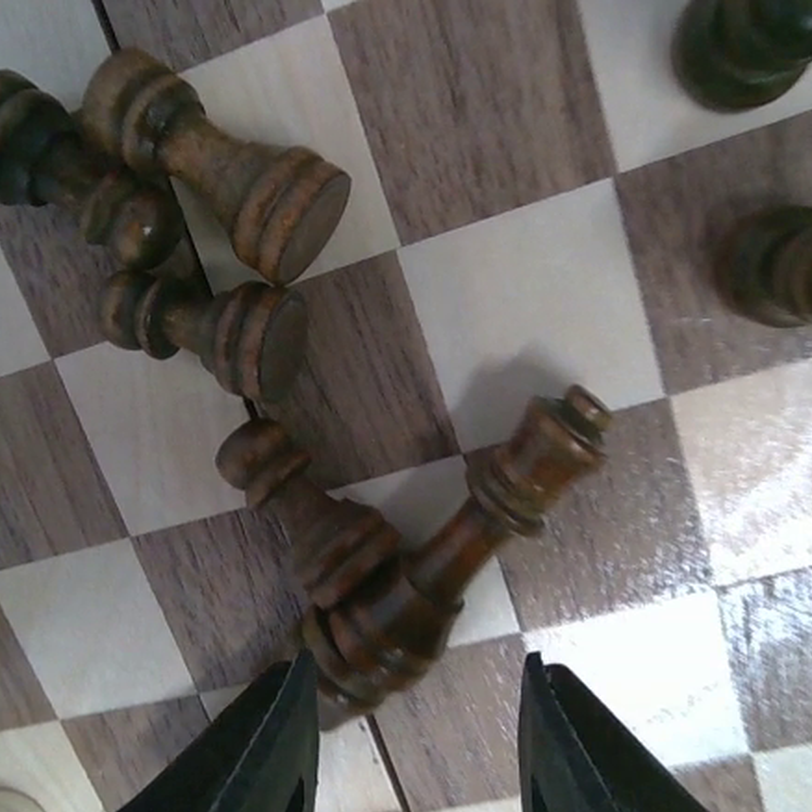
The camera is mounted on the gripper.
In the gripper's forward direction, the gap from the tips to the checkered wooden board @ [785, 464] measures 19 mm.
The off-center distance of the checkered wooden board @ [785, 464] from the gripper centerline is 51 mm to the right.
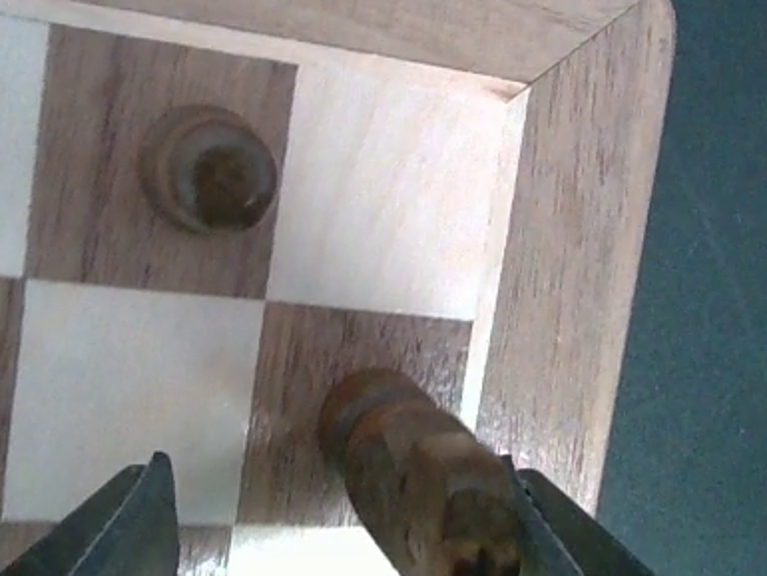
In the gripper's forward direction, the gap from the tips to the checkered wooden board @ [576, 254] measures 29 mm.
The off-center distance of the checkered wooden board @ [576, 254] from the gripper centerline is 34 mm to the right.
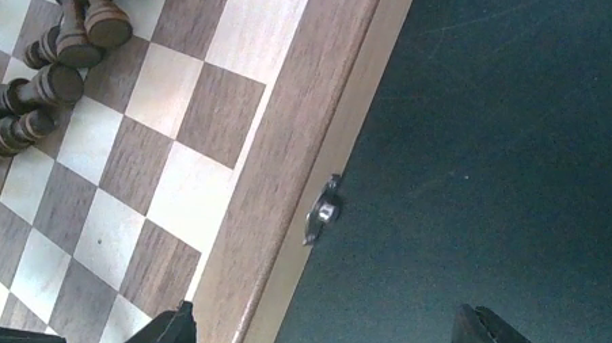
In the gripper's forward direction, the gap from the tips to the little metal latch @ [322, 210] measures 82 mm.
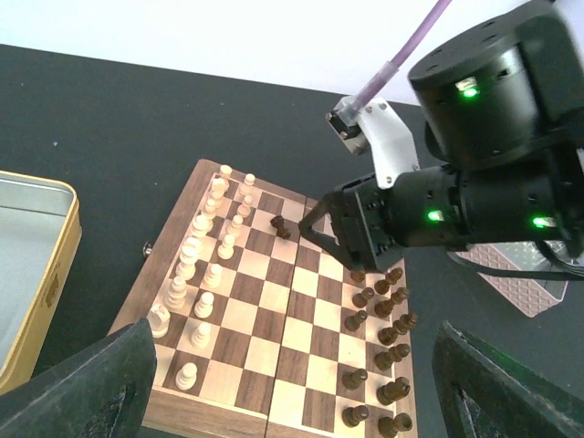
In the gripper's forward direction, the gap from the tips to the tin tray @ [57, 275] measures 175 mm.
